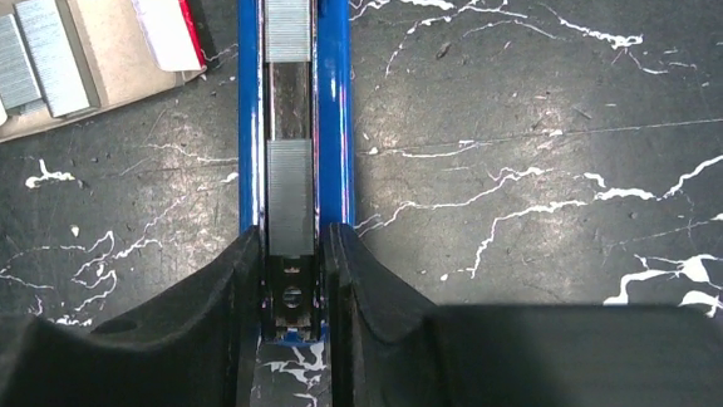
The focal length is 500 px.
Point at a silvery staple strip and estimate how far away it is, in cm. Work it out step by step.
Location: (43, 15)
Opposite edges: (33, 63), (81, 47)
Apparent span = √((81 - 33)² + (63 - 47)²) = 51 px
True span ≈ 1.4 cm
Distance = focal length · true span / apparent span = 500 · 1.4 / 51 = 13.7 cm
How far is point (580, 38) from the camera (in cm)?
15.6
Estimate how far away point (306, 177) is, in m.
0.136
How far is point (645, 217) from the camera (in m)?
0.161
